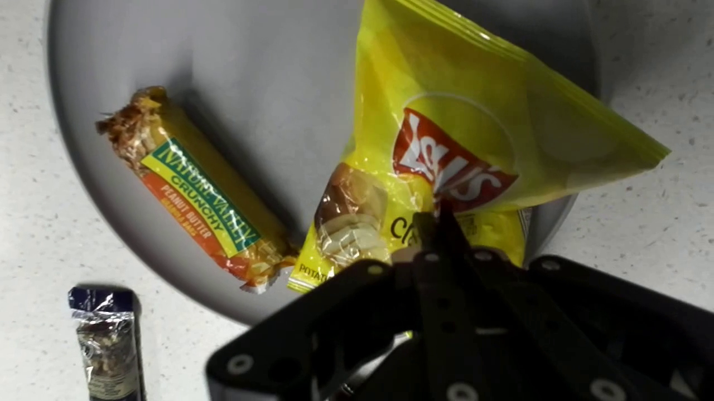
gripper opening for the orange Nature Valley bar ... 0.041 meters
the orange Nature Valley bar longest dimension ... 0.117 meters
